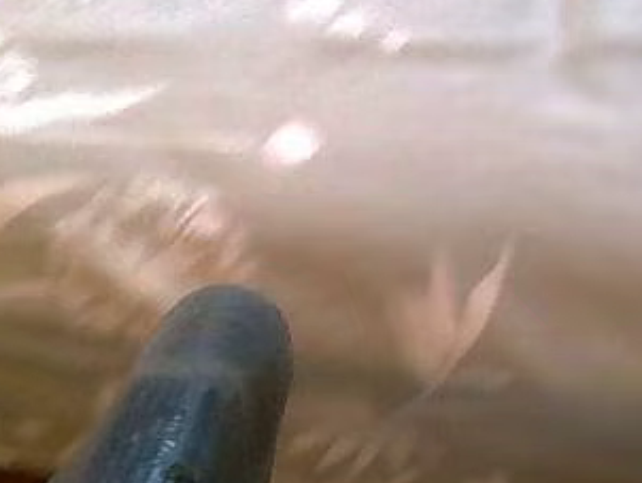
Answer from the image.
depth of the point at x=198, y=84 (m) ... 0.367
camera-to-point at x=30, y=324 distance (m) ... 0.386
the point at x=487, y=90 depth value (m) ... 0.345
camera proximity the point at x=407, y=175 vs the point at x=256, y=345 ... point at x=256, y=345
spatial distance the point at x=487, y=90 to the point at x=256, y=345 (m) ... 0.278
